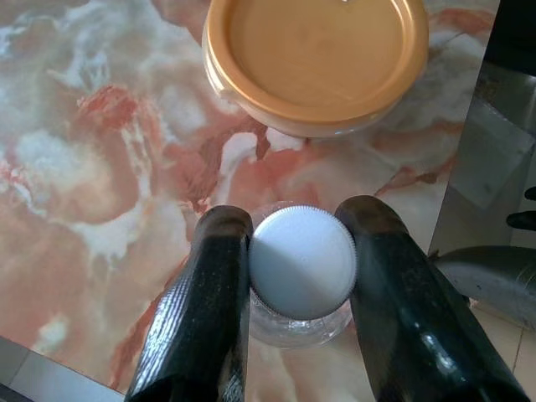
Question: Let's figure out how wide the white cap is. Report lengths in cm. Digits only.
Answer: 2.6

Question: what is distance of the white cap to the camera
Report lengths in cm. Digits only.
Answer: 8.2

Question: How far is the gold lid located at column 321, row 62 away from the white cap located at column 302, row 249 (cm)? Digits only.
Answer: 15.1

